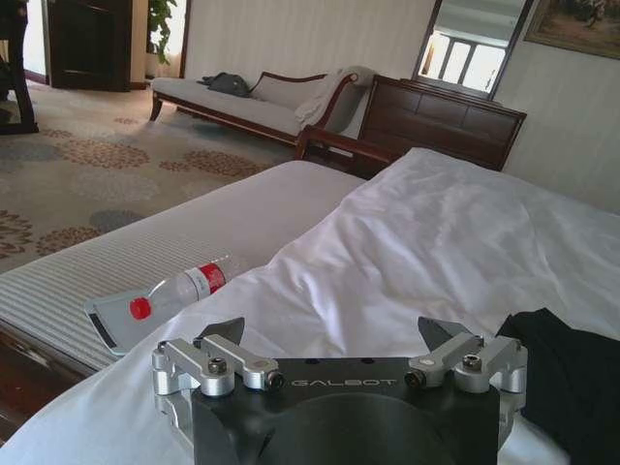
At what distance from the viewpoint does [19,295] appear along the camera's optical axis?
0.572 m

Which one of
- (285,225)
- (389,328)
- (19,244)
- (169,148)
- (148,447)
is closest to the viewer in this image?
(148,447)

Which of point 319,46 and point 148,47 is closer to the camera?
point 319,46

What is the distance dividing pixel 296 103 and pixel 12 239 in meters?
2.660

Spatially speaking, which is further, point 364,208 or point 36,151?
point 36,151

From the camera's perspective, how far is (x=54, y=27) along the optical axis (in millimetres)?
3441

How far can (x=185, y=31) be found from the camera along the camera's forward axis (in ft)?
12.532

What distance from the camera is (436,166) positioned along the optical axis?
1.359 metres

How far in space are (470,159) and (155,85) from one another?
2706 millimetres

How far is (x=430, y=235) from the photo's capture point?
0.702m

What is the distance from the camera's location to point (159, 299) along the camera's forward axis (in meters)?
0.578

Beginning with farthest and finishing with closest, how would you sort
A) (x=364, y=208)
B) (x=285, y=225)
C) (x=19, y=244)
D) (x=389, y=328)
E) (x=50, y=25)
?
1. (x=50, y=25)
2. (x=19, y=244)
3. (x=285, y=225)
4. (x=364, y=208)
5. (x=389, y=328)

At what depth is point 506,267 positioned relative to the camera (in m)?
0.657

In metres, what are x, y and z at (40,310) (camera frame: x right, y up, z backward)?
(-0.398, -0.106, -0.555)

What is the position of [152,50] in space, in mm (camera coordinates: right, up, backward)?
(-1955, 2297, -4658)

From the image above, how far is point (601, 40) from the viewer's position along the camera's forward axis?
9.150 feet

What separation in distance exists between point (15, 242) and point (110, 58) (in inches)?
131.15

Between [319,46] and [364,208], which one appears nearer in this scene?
[364,208]

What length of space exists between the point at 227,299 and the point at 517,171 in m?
3.441

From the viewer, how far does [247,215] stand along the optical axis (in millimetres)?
1036

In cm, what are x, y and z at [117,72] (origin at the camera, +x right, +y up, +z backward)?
(-207.1, 176.9, -404.7)

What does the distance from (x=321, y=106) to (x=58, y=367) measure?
111.73 inches

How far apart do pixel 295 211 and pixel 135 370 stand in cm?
87.4
